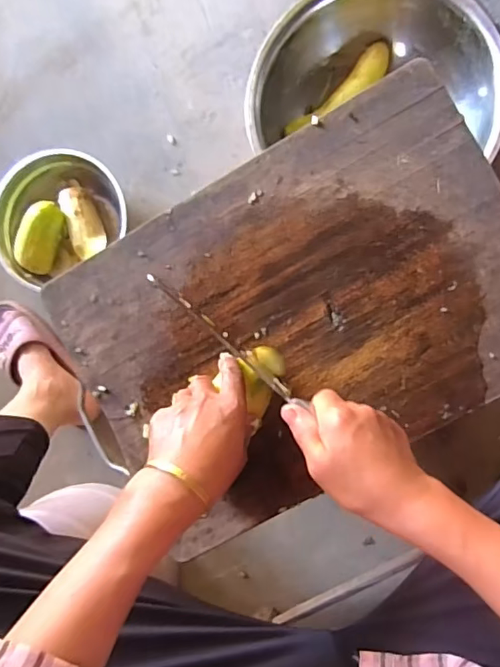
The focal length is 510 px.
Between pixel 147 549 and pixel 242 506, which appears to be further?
pixel 242 506

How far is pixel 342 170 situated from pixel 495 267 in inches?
6.82

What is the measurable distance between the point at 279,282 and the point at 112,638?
32.9cm

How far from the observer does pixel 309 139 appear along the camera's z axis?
512 millimetres

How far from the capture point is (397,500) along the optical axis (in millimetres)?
328

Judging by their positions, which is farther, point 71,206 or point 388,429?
point 71,206

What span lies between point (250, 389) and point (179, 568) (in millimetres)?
526

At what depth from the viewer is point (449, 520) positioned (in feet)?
1.029

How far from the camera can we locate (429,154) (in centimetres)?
48.5

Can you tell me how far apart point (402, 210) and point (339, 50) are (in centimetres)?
39.9

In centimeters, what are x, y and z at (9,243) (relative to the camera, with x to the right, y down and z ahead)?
(-38.5, -14.0, 91.3)

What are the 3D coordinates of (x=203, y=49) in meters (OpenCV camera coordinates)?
(-0.069, -0.472, 0.936)

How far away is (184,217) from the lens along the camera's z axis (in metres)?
0.531

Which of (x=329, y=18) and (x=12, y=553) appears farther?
(x=329, y=18)

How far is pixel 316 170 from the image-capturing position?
50.9 centimetres

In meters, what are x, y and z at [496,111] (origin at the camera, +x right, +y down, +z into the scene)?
(0.342, -0.300, 0.698)

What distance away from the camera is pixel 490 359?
17.72 inches

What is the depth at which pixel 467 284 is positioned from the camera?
46.4 cm

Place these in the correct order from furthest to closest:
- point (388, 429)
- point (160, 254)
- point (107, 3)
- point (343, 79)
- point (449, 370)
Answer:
point (107, 3)
point (343, 79)
point (160, 254)
point (449, 370)
point (388, 429)

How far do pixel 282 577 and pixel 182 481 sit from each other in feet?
1.777

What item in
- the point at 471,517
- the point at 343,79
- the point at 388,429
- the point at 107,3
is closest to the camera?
the point at 471,517

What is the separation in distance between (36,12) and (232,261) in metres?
0.790

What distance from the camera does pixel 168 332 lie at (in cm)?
52.4
